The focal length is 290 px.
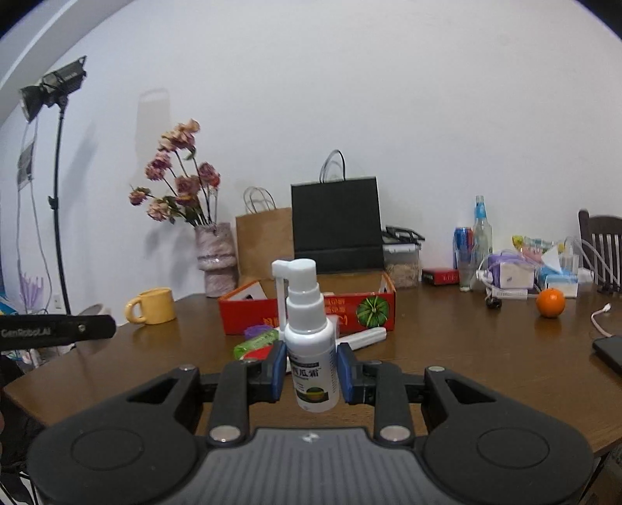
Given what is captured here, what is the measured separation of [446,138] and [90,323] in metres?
1.001

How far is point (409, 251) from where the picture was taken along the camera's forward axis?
0.781 meters

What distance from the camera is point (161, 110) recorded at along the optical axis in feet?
3.097

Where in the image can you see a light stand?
(56, 202)

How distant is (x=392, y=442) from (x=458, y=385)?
0.123ft

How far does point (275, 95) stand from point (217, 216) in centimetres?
48.6

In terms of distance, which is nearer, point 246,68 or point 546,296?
point 546,296

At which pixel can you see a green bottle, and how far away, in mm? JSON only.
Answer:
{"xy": [255, 344], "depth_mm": 421}

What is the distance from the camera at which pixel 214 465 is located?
0.045 meters

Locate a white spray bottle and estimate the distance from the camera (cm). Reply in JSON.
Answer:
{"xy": [311, 338], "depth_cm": 11.9}

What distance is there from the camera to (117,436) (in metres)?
0.046

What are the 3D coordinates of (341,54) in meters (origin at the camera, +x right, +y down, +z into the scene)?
(0.104, -0.800, 0.790)

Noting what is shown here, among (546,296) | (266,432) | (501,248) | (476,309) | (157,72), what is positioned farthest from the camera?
(157,72)

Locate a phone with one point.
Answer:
(610, 350)

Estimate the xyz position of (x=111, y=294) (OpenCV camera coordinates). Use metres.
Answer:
(-0.965, 0.065, 1.151)

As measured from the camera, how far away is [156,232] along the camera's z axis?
1.044 meters

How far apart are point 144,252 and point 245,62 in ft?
2.856

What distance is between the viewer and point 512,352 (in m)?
0.340

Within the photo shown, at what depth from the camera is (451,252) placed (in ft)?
2.835

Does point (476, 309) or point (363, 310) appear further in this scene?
point (476, 309)

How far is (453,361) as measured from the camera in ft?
1.163
